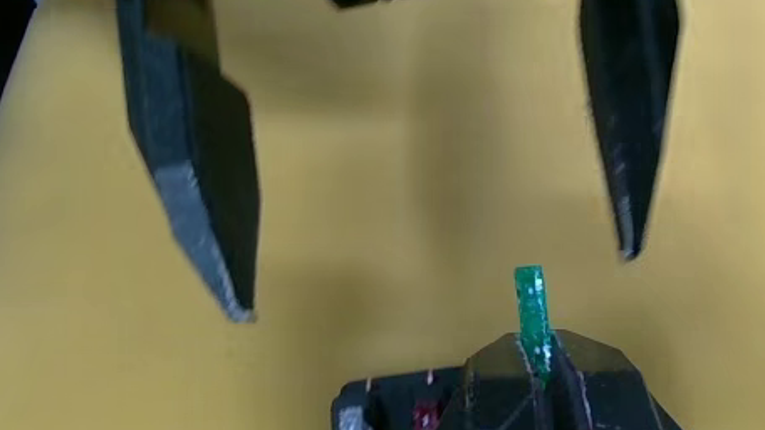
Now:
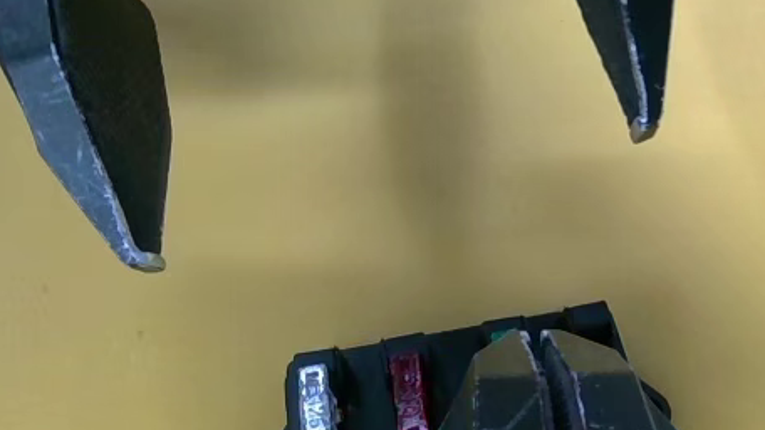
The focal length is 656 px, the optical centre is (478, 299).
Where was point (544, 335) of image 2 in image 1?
on the gripper
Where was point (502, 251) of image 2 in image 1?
hidden
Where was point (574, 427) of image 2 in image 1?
on the gripper
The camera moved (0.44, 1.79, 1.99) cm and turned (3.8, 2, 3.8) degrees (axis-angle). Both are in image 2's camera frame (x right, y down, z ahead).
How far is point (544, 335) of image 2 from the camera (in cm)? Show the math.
Match in image 1: it moves with the camera, so can't triangulate
Depth by eye: about 9.7 cm
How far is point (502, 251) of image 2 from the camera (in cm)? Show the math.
Match in image 1: hidden, so can't triangulate
Depth by eye: about 15.5 cm
